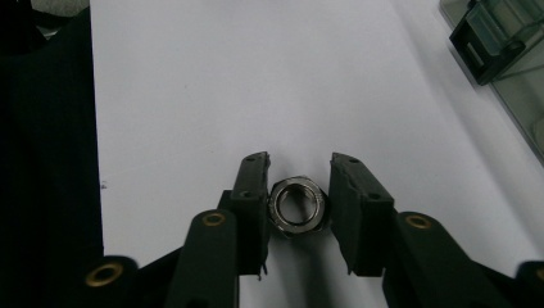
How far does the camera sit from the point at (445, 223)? It's about 10.3 cm away.
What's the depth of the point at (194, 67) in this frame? Roughly 13.7 cm from the viewpoint.
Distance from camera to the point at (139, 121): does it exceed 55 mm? Yes.
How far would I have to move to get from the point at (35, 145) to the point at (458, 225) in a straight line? Straight line: 27.1 cm.
